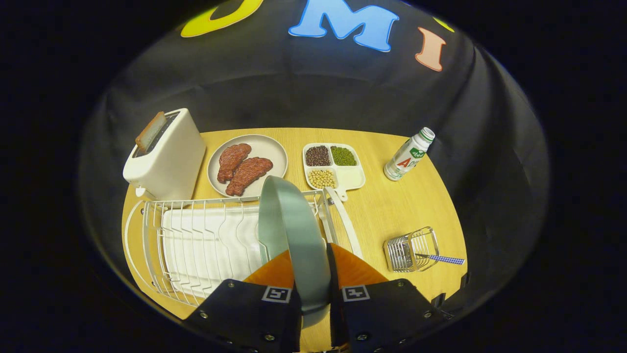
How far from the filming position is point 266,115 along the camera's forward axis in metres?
0.506

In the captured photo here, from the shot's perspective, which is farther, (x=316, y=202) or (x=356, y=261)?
(x=316, y=202)

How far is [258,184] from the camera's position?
1.138 ft

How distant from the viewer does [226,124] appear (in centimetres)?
48.2

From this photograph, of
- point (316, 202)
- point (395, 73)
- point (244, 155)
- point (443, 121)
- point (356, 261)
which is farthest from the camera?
point (443, 121)

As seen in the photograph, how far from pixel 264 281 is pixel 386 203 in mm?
382

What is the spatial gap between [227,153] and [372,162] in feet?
1.366

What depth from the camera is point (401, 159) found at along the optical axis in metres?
0.374

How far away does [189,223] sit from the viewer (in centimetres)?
24.6

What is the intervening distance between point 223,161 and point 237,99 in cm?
26.2

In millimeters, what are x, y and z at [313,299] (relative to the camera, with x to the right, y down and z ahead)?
(-3, 77, 69)

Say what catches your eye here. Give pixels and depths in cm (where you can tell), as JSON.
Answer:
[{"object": "basket", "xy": [409, 250], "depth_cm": 24.9}, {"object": "dish rack", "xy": [196, 245], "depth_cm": 22.8}, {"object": "spoon", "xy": [443, 259]}, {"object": "plate", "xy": [294, 230], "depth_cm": 9.6}]

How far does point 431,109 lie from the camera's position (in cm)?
56.4

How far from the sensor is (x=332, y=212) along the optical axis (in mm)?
351

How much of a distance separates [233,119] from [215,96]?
0.133m

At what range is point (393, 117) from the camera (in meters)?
0.610

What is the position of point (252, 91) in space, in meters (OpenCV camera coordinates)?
(-0.212, -0.337, 0.404)

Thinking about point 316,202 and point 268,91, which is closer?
point 316,202
